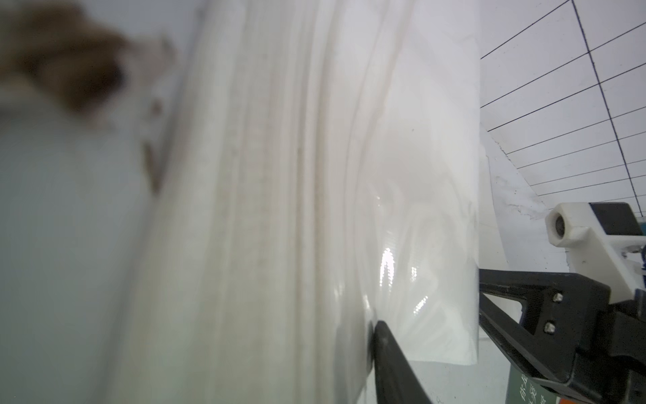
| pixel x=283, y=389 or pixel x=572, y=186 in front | Pixel x=283, y=389. |
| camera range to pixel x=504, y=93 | 34.8 centimeters. |
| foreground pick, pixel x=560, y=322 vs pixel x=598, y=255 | Pixel x=560, y=322. |
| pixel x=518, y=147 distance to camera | 42.9 centimeters. |
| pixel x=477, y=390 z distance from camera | 22.4 centimeters. |
